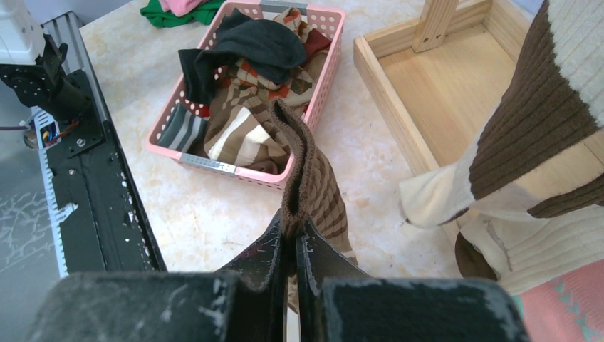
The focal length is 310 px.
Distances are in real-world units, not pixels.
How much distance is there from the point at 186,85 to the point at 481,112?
434 mm

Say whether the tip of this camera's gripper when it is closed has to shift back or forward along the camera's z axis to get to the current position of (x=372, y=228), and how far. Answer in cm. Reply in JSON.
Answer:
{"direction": "forward", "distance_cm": 25.7}

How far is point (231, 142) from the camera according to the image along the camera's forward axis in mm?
387

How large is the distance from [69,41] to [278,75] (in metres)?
0.543

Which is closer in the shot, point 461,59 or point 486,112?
point 486,112

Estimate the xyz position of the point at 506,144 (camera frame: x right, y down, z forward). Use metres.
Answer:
(0.094, -0.013, 0.140)

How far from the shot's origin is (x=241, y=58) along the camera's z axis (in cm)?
44.4

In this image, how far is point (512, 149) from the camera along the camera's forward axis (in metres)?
0.138

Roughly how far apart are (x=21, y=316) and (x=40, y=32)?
40.0cm

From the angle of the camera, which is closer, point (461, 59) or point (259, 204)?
point (259, 204)

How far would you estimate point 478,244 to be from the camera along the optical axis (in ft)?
1.002

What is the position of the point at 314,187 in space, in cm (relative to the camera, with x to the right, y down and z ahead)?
(0.5, 0.6, 12.5)

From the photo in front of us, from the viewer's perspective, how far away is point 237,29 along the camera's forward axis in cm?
44.0

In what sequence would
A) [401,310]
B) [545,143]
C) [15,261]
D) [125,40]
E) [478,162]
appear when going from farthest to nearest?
1. [125,40]
2. [15,261]
3. [478,162]
4. [545,143]
5. [401,310]

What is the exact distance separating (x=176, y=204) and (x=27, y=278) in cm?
23.6

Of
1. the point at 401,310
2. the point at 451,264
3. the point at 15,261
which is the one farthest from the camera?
the point at 15,261

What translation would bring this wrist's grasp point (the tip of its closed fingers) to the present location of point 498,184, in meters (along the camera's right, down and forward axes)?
(0.100, -0.015, 0.001)

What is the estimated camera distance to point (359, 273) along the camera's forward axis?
0.075 meters

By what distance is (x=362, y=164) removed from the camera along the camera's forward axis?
17.50 inches

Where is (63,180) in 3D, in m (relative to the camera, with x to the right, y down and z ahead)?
(-0.395, 0.012, 0.503)

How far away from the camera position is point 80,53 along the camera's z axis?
2.087 feet

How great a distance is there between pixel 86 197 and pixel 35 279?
0.131m

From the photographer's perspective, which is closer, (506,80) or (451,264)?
(451,264)

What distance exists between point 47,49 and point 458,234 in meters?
0.624

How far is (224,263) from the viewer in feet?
1.361

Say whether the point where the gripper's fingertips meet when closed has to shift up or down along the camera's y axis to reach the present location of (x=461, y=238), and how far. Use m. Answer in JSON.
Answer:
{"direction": "down", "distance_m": 0.052}

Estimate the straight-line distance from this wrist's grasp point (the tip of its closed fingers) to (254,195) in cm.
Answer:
30.7
